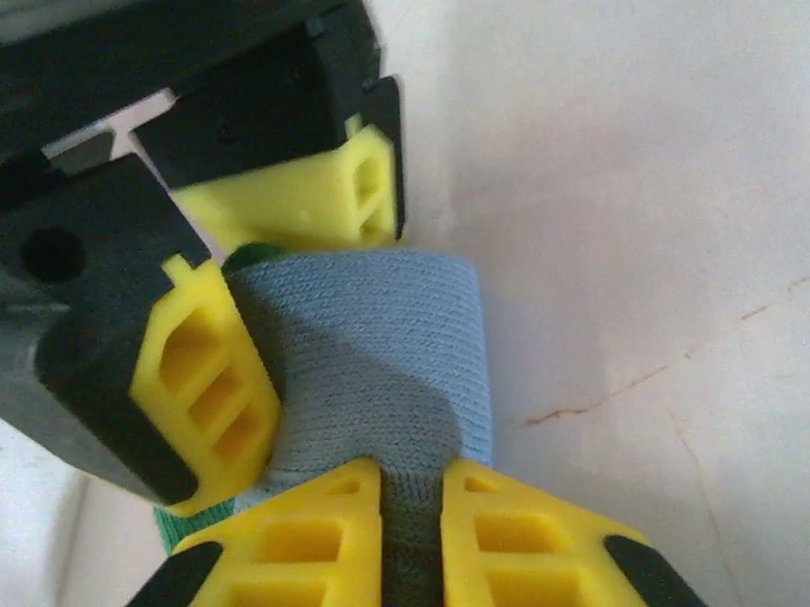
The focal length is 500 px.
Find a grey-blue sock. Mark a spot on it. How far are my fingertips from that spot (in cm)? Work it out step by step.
Where the fingertips would meet: at (413, 487), depth: about 9.4 cm
Grey-blue sock: at (381, 343), depth: about 9.2 cm
Ahead = object depth - fingertip depth = 9.2 - 9.4 = -0.2 cm
Right of the fingertips: about -0.6 cm
Down from the fingertips: about -2.7 cm
Total distance = sqrt(ahead^2 + right^2 + down^2) = sqrt((-0.2)^2 + (-0.6)^2 + (-2.7)^2) = 2.8 cm
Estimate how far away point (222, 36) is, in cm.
6.2
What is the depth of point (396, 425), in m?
0.086
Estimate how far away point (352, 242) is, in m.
0.104
